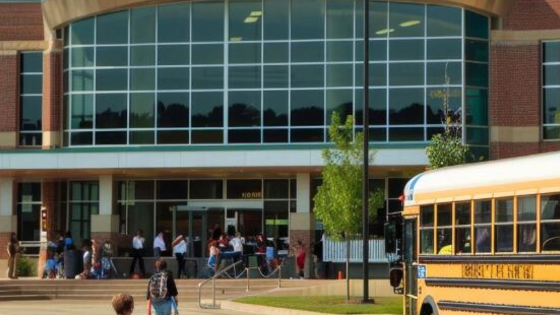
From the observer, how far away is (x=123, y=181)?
60.9 meters

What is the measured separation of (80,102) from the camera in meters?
60.5

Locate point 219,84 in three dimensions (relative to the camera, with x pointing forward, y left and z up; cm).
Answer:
(5849, 235, 283)

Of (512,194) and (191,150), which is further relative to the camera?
(191,150)

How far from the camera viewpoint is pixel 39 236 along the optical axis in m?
61.3

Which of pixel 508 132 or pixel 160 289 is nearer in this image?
pixel 160 289

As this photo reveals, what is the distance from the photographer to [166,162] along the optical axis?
57351 mm

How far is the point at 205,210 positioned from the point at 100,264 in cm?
629

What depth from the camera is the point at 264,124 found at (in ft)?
191

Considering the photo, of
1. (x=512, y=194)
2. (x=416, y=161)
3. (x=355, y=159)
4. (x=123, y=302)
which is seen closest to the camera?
(x=123, y=302)

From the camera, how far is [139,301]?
154 ft

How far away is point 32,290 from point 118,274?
5.62 meters

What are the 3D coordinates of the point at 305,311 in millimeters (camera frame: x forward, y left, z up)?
(38174, -657, -3938)

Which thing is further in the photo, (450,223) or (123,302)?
(450,223)

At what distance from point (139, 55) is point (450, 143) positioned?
586 inches

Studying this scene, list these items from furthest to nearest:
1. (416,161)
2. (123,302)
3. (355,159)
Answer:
(416,161)
(355,159)
(123,302)

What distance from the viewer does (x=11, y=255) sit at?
55.0 meters

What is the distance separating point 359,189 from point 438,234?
25917 mm

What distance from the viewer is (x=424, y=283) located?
64.8 ft

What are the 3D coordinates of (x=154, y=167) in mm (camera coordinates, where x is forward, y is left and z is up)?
(57538, 4798, -387)

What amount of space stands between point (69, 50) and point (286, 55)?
30.7 feet

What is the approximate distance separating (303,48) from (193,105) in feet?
16.0

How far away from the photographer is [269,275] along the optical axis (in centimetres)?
5494
